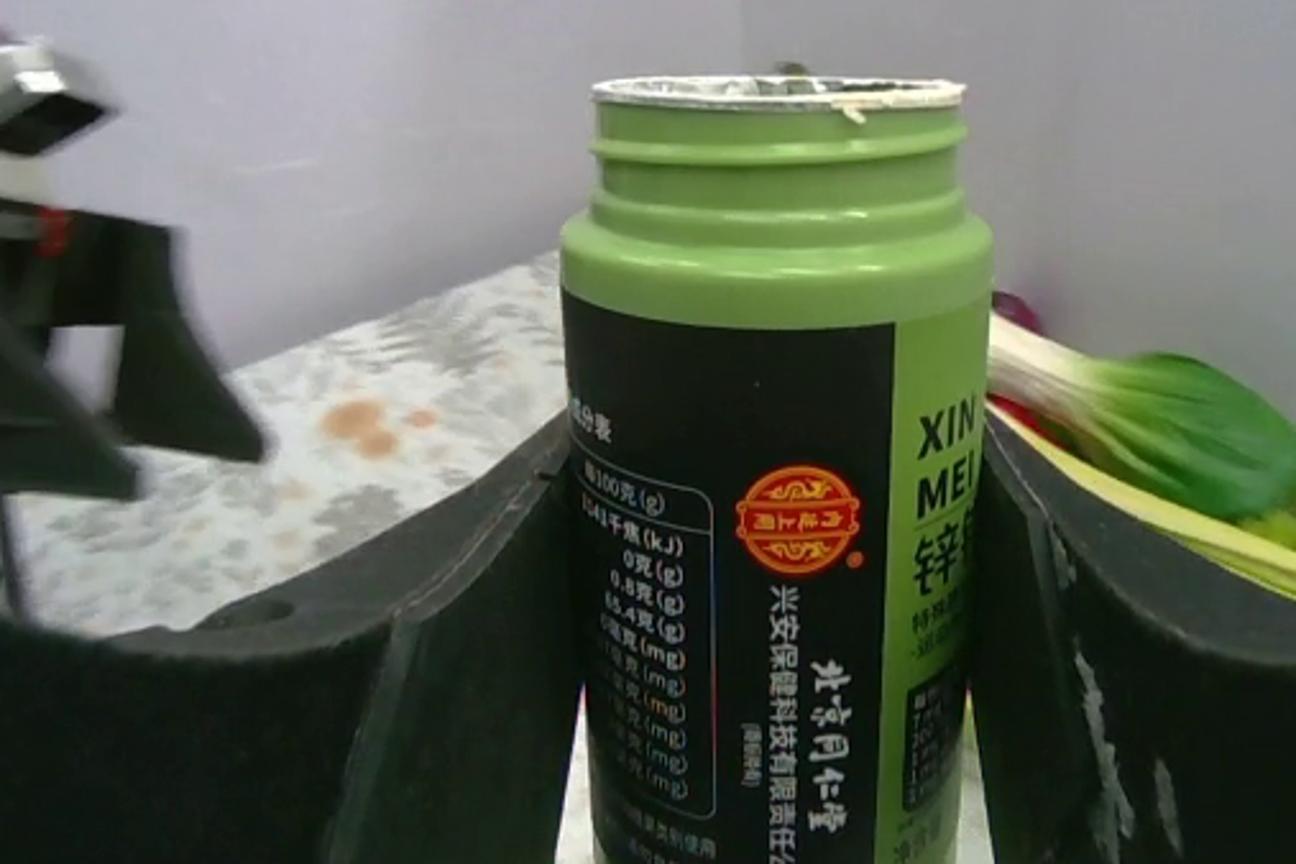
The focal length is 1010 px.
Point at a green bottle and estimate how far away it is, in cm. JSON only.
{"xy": [780, 272], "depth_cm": 9.1}
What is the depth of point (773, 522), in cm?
9.8
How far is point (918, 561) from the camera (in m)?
0.10
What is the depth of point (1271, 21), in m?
0.59
